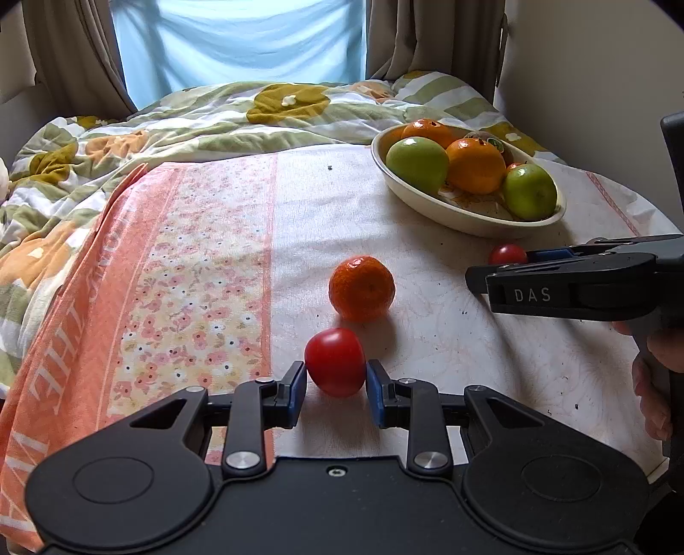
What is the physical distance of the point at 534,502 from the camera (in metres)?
0.04

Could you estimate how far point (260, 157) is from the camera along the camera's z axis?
0.33 metres

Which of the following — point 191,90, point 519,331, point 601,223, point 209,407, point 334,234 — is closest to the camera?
point 209,407

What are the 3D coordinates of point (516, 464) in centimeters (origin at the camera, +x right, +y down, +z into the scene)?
(3.9, 3.7, 5.4)

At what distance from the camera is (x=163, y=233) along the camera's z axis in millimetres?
248

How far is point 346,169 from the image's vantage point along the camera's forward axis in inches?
12.13

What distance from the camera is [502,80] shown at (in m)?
1.04

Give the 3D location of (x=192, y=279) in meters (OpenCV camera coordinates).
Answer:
(-0.104, -0.012, 0.214)

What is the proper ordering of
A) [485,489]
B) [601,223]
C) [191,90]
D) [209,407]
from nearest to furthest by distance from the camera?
[485,489], [209,407], [601,223], [191,90]

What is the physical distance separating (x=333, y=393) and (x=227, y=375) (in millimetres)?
66

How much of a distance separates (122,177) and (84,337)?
718 mm

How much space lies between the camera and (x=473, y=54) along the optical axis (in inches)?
39.70

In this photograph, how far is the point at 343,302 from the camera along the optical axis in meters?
0.18

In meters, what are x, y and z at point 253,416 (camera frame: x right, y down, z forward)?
(-0.023, 0.033, 0.082)

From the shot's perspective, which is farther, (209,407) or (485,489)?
(209,407)

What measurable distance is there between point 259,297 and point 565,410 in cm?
21.2

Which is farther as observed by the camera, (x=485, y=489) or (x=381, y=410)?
(x=381, y=410)

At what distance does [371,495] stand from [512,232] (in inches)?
8.95

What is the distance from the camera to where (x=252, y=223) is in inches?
9.95

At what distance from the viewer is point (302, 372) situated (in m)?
0.13

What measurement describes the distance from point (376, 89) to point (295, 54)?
0.49m

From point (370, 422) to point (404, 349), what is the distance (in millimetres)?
49

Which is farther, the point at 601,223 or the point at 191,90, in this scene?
the point at 191,90
